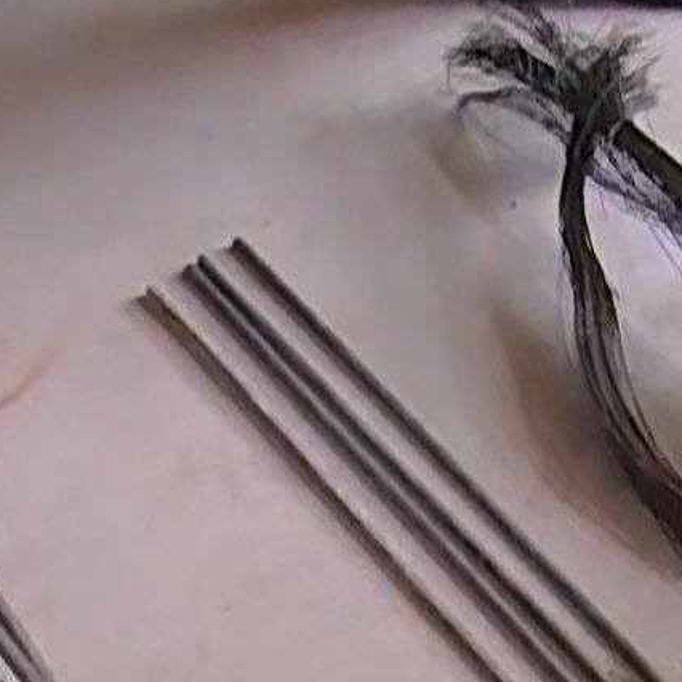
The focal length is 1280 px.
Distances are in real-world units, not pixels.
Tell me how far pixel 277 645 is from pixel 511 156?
1.294 feet

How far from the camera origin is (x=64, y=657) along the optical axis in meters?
0.68

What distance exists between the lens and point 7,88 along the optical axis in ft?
3.40

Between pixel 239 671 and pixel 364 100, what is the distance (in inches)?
17.79

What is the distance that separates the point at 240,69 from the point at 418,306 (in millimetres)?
273

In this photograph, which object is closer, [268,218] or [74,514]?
[74,514]

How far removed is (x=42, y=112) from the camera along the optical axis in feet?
3.45

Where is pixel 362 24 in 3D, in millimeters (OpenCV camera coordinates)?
(18, -251, 1033)

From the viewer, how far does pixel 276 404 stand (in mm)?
768

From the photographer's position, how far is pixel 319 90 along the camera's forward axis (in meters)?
0.97

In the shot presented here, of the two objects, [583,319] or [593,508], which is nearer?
[593,508]

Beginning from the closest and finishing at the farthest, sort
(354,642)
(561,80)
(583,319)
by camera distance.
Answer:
(354,642) < (583,319) < (561,80)

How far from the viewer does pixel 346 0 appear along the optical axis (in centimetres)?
105.6

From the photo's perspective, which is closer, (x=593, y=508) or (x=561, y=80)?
(x=593, y=508)

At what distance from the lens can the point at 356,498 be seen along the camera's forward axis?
73.5cm

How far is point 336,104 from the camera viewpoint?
0.96 m

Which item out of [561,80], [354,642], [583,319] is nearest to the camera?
[354,642]

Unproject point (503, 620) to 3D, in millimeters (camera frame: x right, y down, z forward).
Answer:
(90, 155, 699)

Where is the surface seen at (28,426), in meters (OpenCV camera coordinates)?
(-0.181, 0.050, 0.766)

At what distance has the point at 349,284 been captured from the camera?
88.7cm

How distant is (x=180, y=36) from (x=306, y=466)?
0.41 meters

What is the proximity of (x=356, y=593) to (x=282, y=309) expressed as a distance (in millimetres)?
188

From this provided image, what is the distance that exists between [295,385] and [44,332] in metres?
0.16
